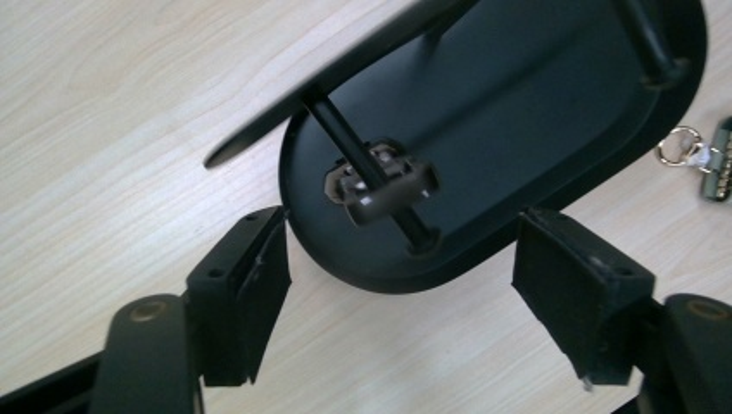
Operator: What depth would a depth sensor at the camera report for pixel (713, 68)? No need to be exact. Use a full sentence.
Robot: The depth of pixel (713, 68) is 11 in.
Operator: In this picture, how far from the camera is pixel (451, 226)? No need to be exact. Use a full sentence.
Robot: The depth of pixel (451, 226) is 11 in.
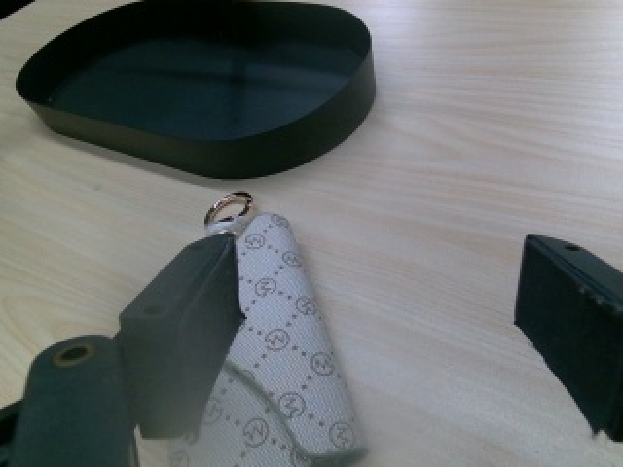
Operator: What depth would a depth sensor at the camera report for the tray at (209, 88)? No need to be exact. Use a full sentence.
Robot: The depth of the tray at (209, 88) is 13 in.
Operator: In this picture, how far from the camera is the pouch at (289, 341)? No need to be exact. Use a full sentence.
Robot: The depth of the pouch at (289, 341) is 6 in.
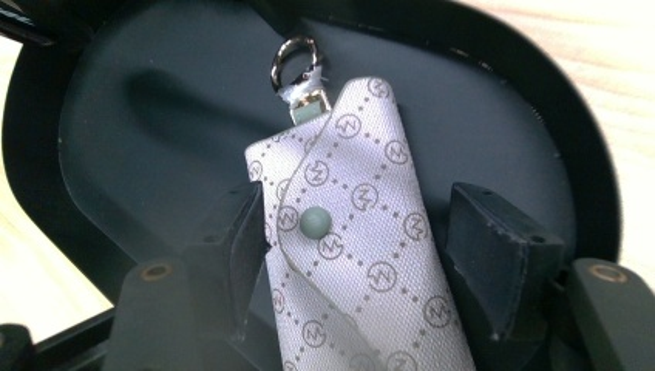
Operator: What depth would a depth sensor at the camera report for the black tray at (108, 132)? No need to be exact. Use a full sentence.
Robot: The depth of the black tray at (108, 132) is 8 in.
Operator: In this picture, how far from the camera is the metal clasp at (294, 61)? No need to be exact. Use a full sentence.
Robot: The depth of the metal clasp at (294, 61) is 6 in.
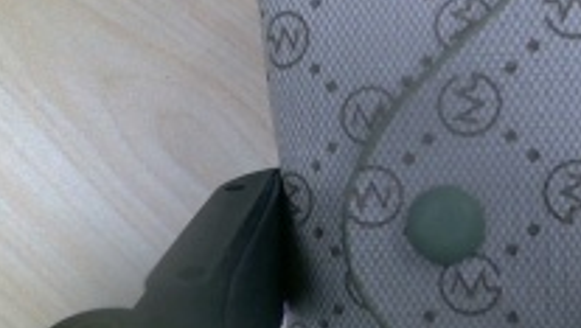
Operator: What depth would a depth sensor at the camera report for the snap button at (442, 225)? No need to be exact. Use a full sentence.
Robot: The depth of the snap button at (442, 225) is 3 in.
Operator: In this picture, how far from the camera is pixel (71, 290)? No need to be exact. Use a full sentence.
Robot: The depth of pixel (71, 290) is 6 in.
